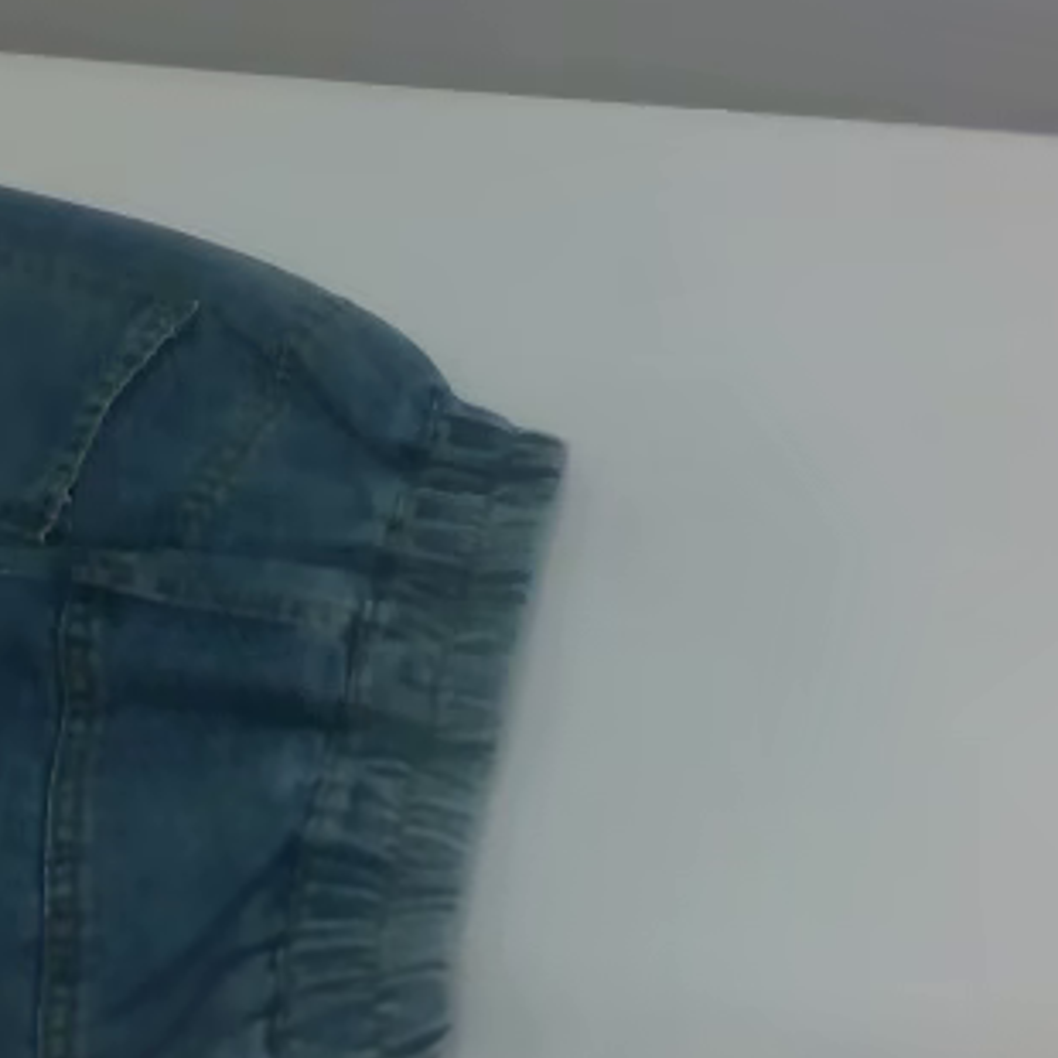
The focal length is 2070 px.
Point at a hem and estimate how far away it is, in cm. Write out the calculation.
Position in the image: (394, 827)
Endpoints: (333, 745), (487, 776)
Apparent span = √((487 - 333)² + (776 - 745)²) = 157 px
Real span ≈ 4.1 cm
Distance from the camera = focal length × real span / apparent span = 2070 × 4.1 / 157 = 54.1 cm
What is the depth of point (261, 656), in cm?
56.0
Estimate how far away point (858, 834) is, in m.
0.530
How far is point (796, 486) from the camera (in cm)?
61.2
